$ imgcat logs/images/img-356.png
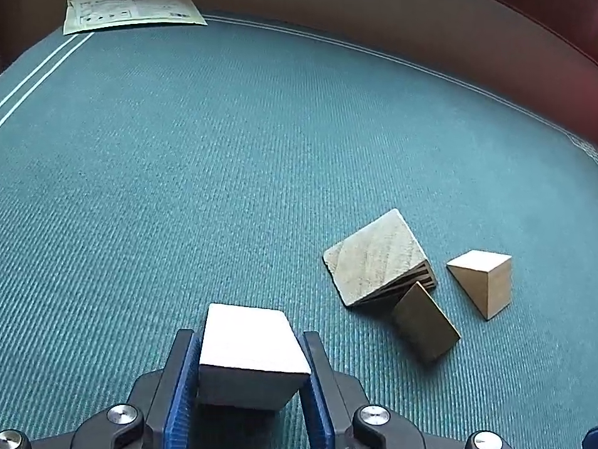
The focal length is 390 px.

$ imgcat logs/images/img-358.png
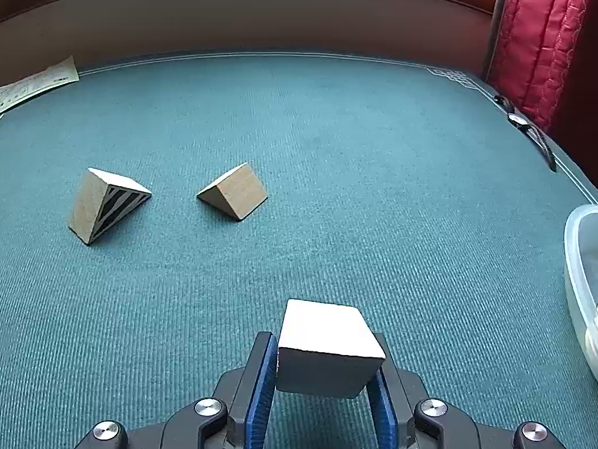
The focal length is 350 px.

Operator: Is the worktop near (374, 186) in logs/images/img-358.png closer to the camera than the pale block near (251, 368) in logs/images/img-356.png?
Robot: nope
